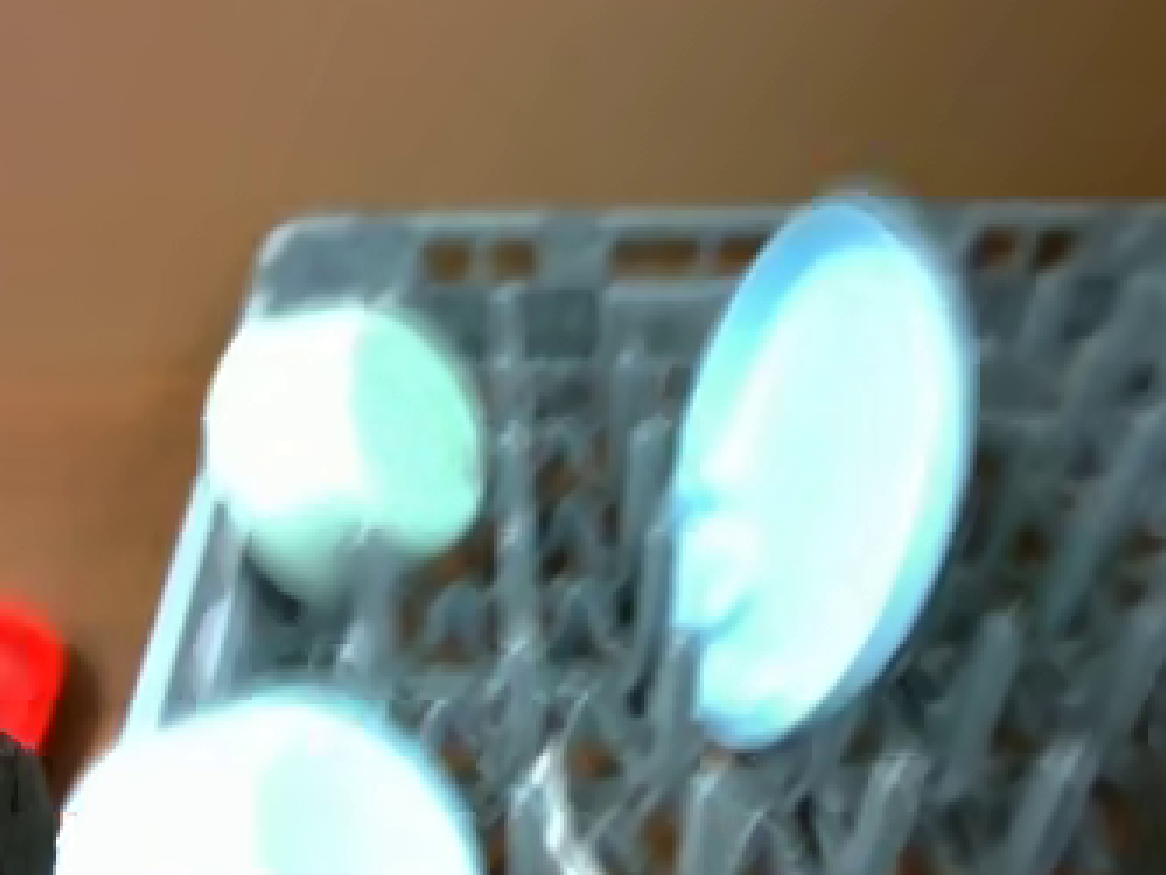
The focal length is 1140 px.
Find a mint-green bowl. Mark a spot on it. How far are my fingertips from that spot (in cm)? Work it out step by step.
Where the fingertips would meet: at (574, 792), depth ≈ 9.5 cm
Mint-green bowl: at (344, 432), depth ≈ 40.0 cm
Forward = object depth - fingertip depth = 40.0 - 9.5 = 30.5 cm
Right of the fingertips ≈ -8.1 cm
Down from the fingertips ≈ -1.5 cm
Straight-line distance = sqrt(forward^2 + right^2 + down^2) = sqrt(30.5^2 + (-8.1)^2 + (-1.5)^2) = 31.6 cm
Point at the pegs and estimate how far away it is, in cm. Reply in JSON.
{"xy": [1115, 621], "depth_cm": 46.4}
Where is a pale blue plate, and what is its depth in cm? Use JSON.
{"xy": [817, 463], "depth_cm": 41.1}
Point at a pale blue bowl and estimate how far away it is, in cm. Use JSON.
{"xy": [274, 852], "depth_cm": 26.9}
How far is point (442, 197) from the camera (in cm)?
57.6
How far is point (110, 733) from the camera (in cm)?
43.7
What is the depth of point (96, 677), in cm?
45.9
